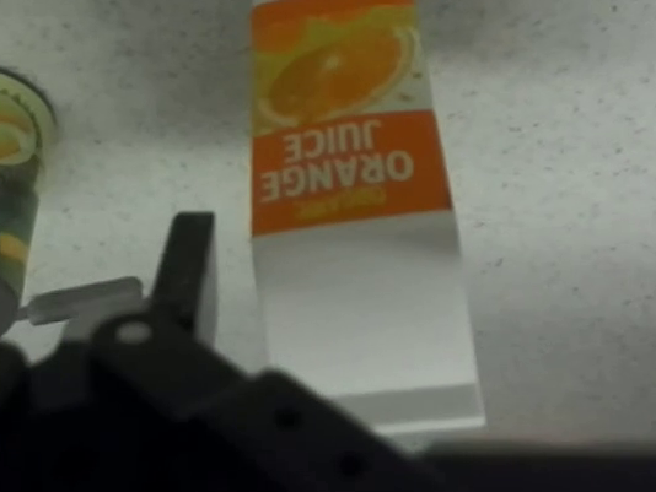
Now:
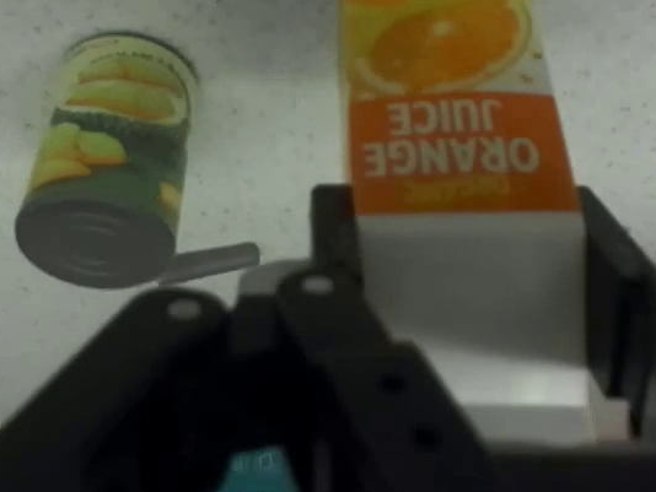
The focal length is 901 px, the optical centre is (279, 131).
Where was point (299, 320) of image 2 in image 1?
on the gripper
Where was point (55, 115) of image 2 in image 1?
out of view
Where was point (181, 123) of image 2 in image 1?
[28, 160]
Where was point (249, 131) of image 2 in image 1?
[117, 163]
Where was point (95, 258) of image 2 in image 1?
out of view
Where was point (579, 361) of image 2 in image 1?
moved
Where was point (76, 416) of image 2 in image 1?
on the gripper
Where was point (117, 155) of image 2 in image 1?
out of view
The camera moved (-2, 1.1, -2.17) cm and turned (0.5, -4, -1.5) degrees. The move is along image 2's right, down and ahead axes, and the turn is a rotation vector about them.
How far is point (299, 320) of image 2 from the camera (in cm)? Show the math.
Match in image 1: it moves with the camera, so can't triangulate
Depth by eye ≈ 11.8 cm
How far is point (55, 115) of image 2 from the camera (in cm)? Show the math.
Match in image 1: out of view, so can't triangulate
Depth by eye ≈ 24.9 cm
